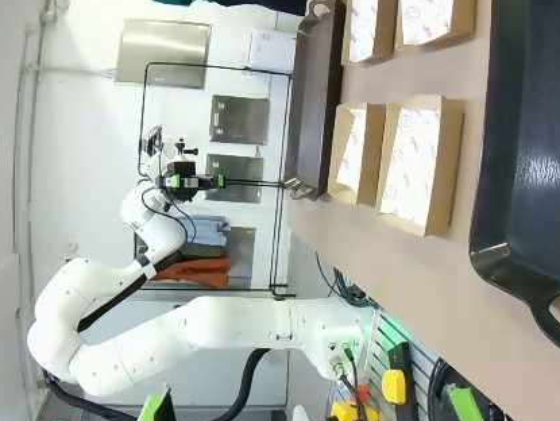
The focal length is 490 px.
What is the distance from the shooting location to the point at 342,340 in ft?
3.281

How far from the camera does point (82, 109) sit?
408.5 cm

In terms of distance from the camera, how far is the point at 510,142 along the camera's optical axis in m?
0.372

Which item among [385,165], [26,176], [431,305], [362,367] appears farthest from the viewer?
[26,176]

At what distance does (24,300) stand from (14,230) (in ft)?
2.104

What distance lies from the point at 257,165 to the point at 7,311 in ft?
8.190

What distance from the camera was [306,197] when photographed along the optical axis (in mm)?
954

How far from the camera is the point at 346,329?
3.287ft

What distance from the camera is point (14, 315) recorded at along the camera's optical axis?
3.609m

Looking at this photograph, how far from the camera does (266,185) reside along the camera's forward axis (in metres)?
4.091

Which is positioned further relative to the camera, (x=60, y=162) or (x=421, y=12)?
(x=60, y=162)

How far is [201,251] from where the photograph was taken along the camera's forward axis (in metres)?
4.208

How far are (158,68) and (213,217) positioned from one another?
143.8cm

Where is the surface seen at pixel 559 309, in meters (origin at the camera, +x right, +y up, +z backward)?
(0.198, -0.066, -0.303)

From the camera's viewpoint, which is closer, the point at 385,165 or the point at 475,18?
the point at 475,18

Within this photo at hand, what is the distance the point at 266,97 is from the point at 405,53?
3862 millimetres

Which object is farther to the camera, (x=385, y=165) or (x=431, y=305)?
(x=385, y=165)

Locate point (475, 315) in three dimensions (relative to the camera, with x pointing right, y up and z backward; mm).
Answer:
(180, -94, -419)

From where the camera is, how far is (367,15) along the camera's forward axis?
2.203ft

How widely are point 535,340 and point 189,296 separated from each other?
157.46 inches

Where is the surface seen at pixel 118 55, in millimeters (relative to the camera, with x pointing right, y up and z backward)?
(-1450, 1408, -4111)

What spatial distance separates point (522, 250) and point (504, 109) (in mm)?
117

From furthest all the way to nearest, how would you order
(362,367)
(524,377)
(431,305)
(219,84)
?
(219,84) > (362,367) > (431,305) > (524,377)
